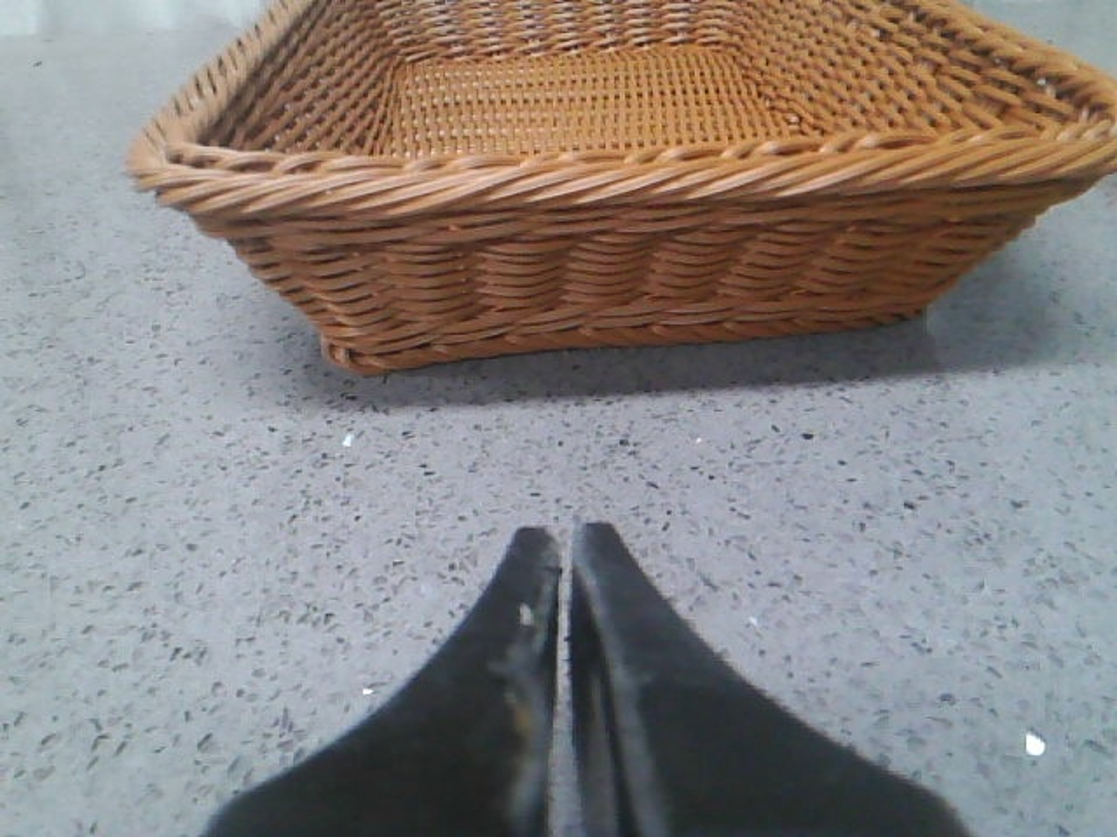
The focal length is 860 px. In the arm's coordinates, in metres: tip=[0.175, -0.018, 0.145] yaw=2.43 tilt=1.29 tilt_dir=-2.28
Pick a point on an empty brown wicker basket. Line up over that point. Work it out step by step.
Empty brown wicker basket: pixel (611, 244)
Where the gripper would land: (553, 789)
Offset right in the image ≈ 0.013 m
Offset up in the image ≈ 0.108 m
Image right, in the arm's axes = (cos(yaw), sin(yaw)) = (cos(2.43), sin(2.43)) = (-0.757, 0.653)
Image up, in the arm's axes = (-sin(yaw), cos(yaw)) = (-0.653, -0.757)
Move = offset right · image right + offset up · image up = 0.013 · (-0.757, 0.653) + 0.108 · (-0.653, -0.757) = (-0.080, -0.073) m
Target = tip + move = (0.175, -0.018) + (-0.080, -0.073) = (0.095, -0.091) m
Length of the move = √((-0.080)² + (-0.073)²) = 0.108 m
Lined up before moving (within 0.02 m)? 0.108 ≥ 0.02, so no
